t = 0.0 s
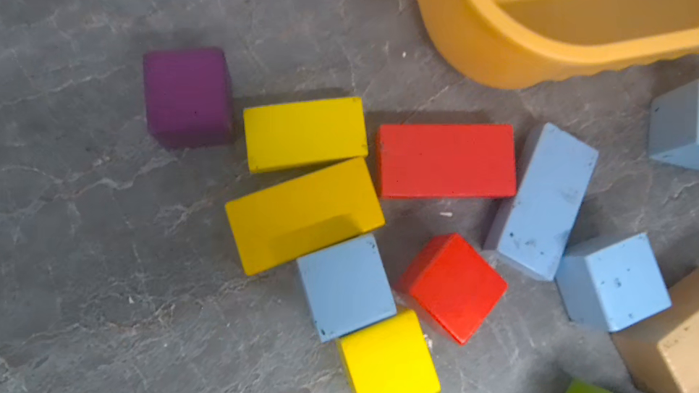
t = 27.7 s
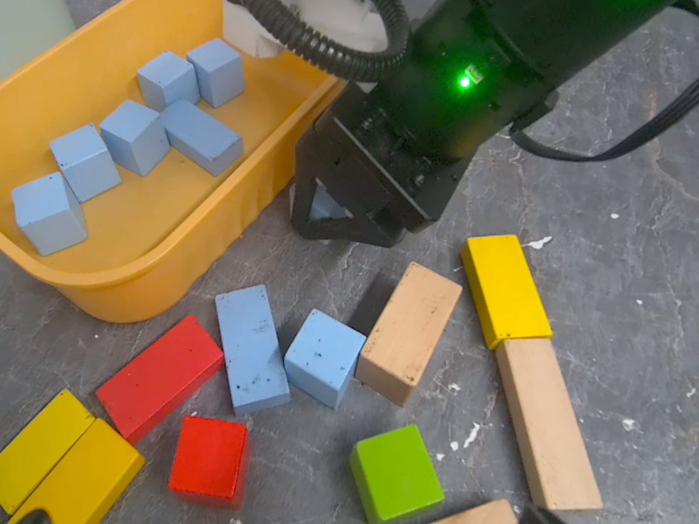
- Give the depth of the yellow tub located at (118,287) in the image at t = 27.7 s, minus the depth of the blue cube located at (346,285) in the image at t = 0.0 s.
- 2.1in
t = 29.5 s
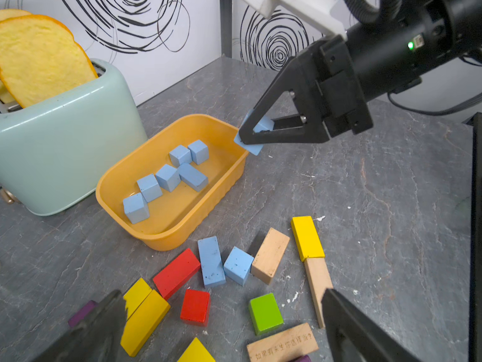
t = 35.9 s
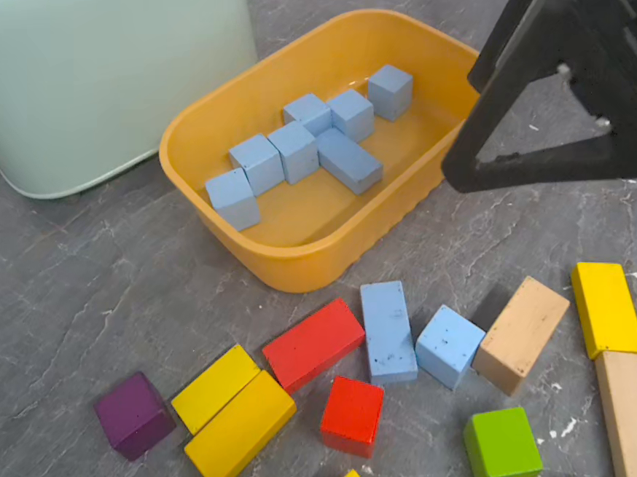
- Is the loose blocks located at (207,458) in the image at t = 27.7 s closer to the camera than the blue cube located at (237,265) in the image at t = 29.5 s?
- yes
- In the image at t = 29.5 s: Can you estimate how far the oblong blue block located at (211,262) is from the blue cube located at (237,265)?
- 1.6in
